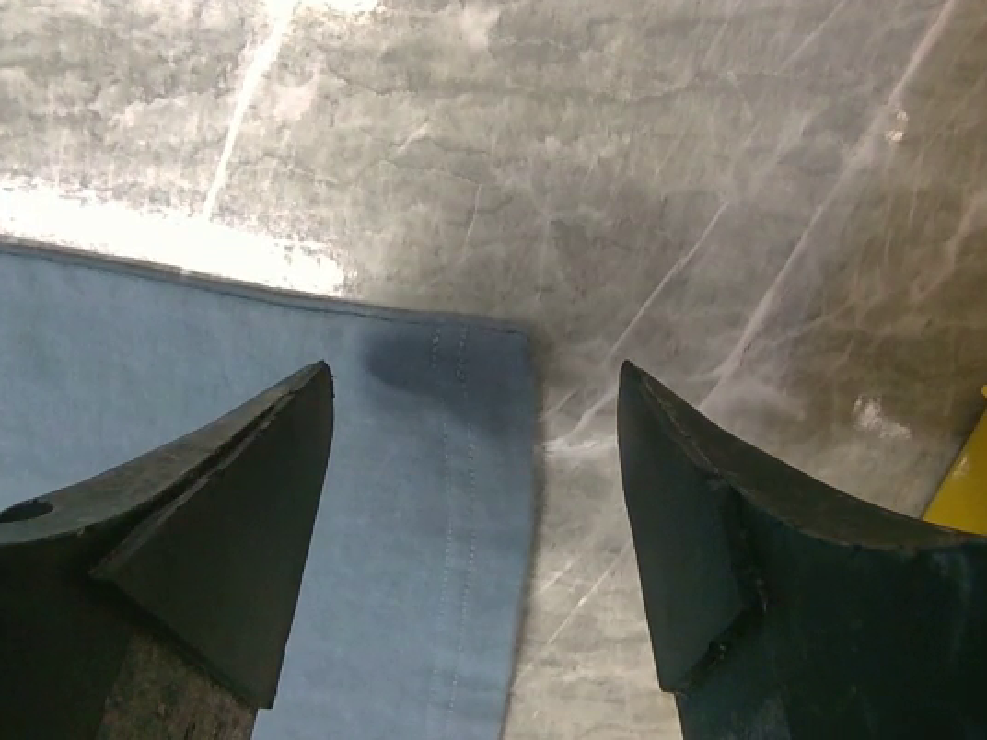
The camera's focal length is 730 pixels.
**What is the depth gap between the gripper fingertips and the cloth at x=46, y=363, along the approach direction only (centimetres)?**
1.6

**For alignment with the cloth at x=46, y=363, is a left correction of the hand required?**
Yes.

